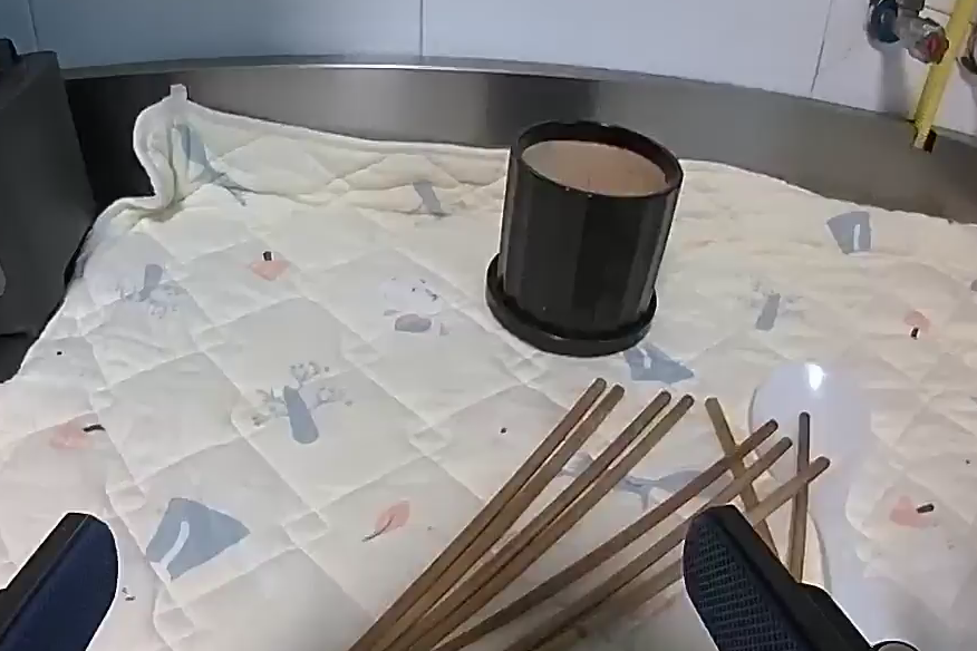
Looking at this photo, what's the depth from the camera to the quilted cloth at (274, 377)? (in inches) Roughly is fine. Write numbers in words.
fifteen inches
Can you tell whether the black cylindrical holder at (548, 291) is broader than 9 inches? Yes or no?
no
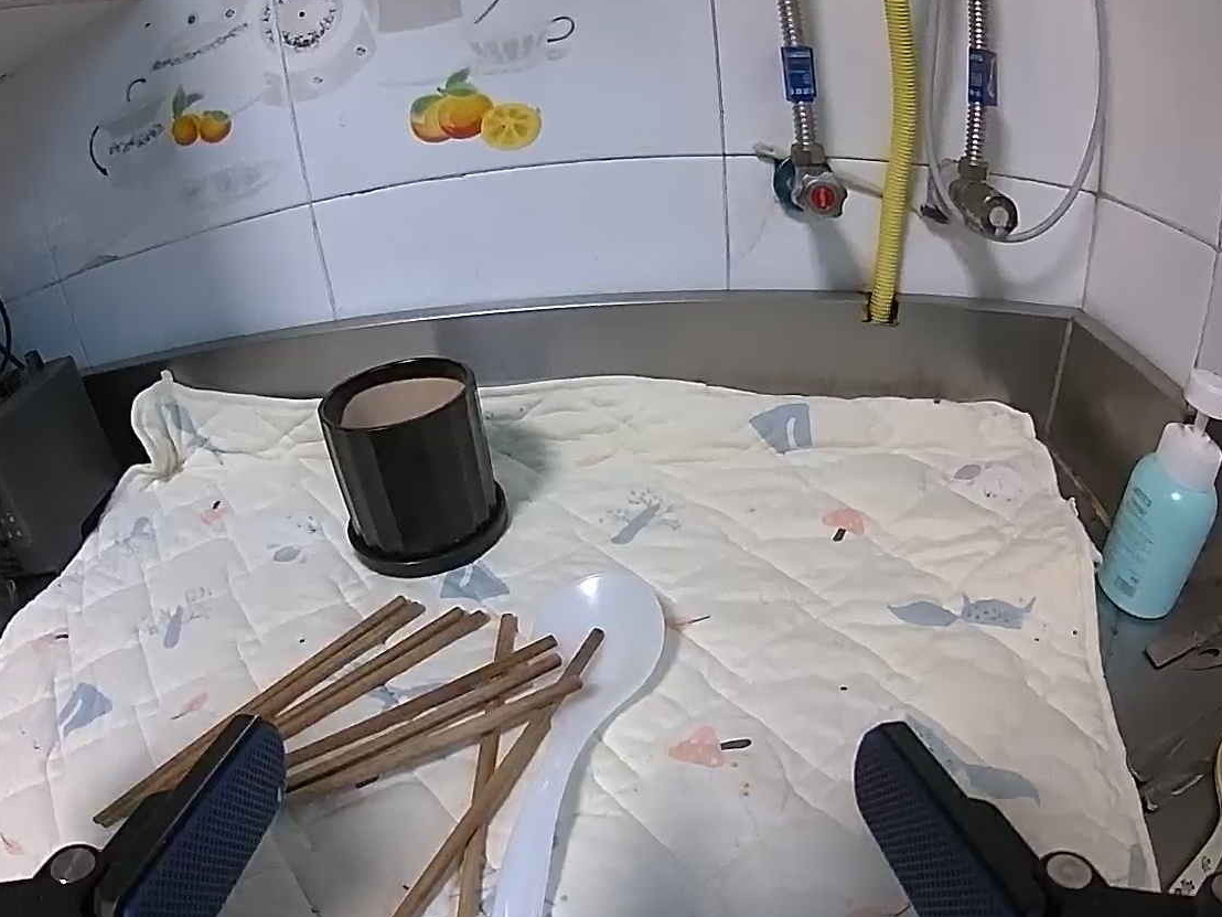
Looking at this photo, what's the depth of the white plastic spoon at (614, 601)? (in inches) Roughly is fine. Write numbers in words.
fifteen inches
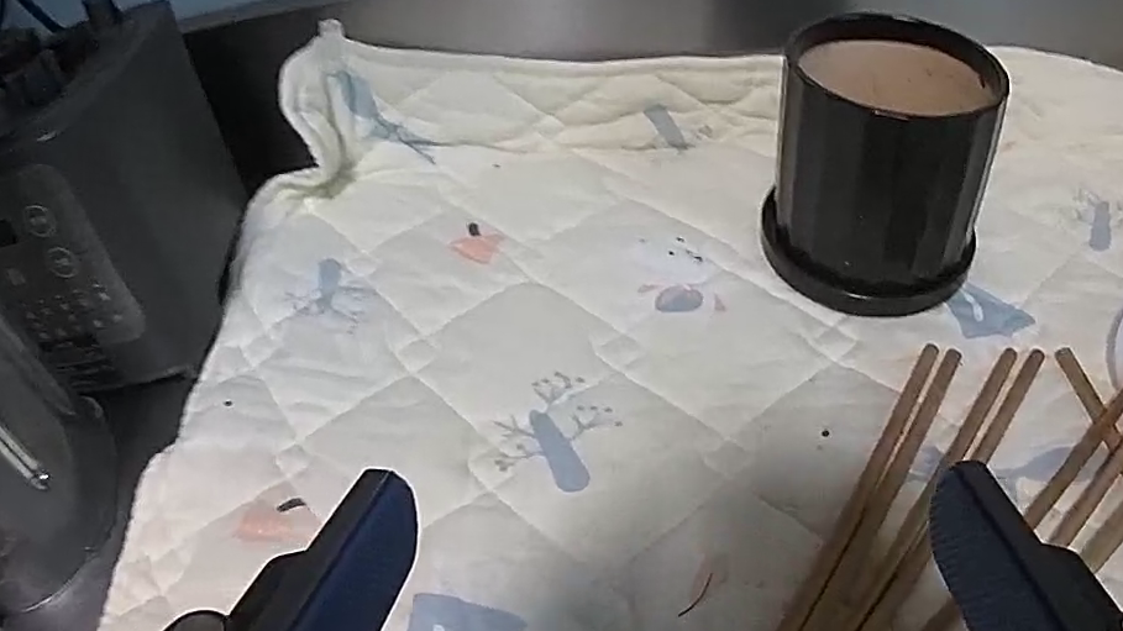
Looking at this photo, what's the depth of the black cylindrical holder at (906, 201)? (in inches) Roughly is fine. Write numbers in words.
twelve inches
